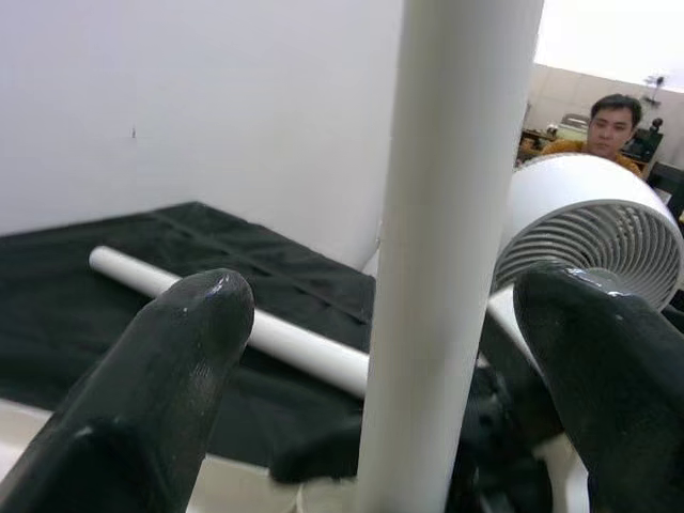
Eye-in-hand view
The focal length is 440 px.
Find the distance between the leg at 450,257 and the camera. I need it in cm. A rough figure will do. It's roughly 8 cm from the lens.
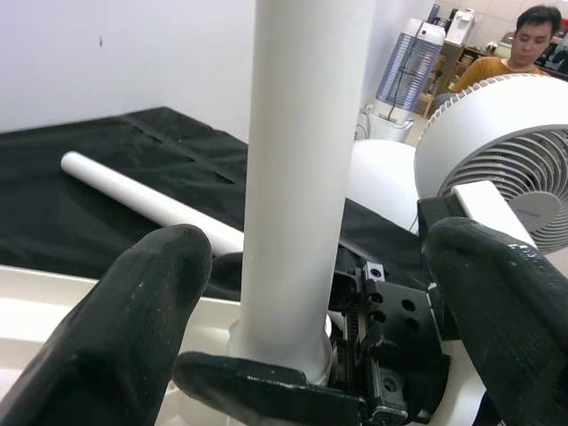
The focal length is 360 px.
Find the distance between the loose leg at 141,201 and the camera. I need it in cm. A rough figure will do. It's roughly 40 cm from the lens.
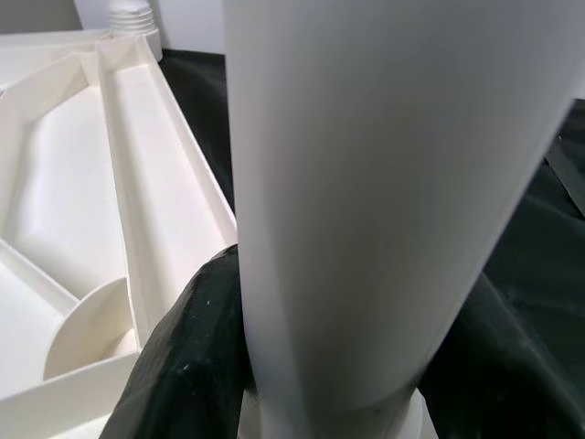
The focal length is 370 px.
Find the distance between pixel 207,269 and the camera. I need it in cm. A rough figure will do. It's roughly 7 cm from the lens.
